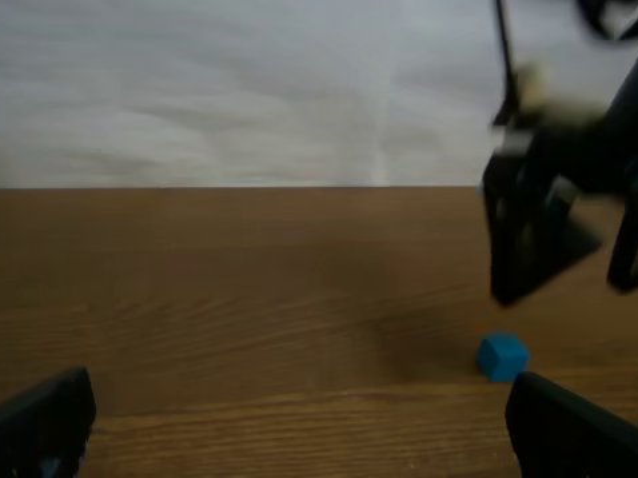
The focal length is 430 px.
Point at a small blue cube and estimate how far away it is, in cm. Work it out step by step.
Location: (505, 355)
Opposite edges: (483, 372), (518, 341)
Size in pixels = sqrt((518 - 483)**2 + (372 - 341)**2) = 47 px
Real size ~ 3.7 cm
Depth = focal length * real size / size in pixels = 430 * 3.7 / 47 = 33.9 cm
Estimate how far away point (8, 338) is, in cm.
34.3
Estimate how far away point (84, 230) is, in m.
0.499
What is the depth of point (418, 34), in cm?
57.6
